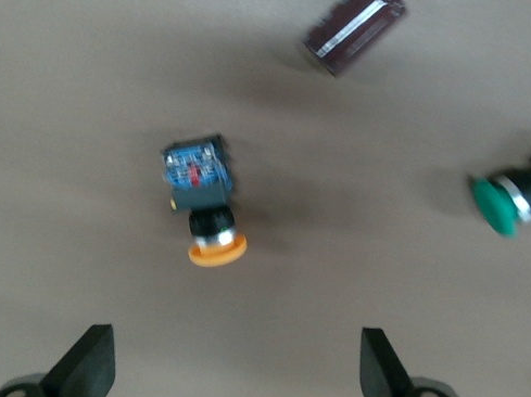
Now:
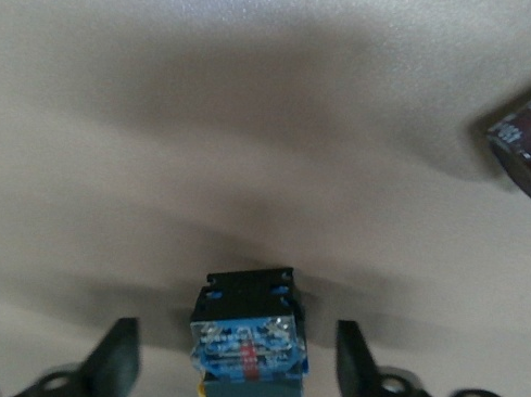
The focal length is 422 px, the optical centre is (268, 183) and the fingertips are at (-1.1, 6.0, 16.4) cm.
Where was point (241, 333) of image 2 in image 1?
[187, 159]
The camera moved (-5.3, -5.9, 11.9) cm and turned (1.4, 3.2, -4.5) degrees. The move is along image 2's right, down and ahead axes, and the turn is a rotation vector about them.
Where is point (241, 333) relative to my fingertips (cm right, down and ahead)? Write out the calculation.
In image 1: (187, 159)
Lens distortion: small
Without the rotation = (187, 159) rotated by (-1.4, -3.2, 4.5) degrees = (164, 162)
Disparity in y = 162 - 333 = -171 px
Pixels from centre = 162 - 183 = -21 px
Depth = (focal length · move down - pixels from centre · move ahead) / disparity = (422 · (-5.9) - (-21) · 11.9) / (-171) = (-2489.8 - (-249.9)) / (-171) = -2239.9 / (-171) = 13.1 cm
Right of the camera = (x - centre x) · depth / focal length = (241 - 268) · 13.1 / 422 = -0.8 cm
Down from the camera = (y - centre y) · depth / focal length = (333 - 183) · 13.1 / 422 = 4.7 cm
Offset = (right, down, depth) - fingertips = (-0.8, 4.7, 13.1) - (-1.1, 6.0, 16.4) = (0.3, -1.3, -3.3) cm
Would closing now pinch that exact spot? maybe
